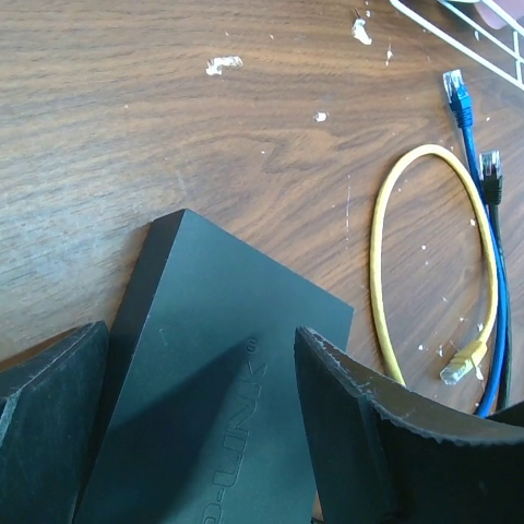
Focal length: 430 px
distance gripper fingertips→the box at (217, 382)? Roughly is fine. Around 2 cm, I'd say.
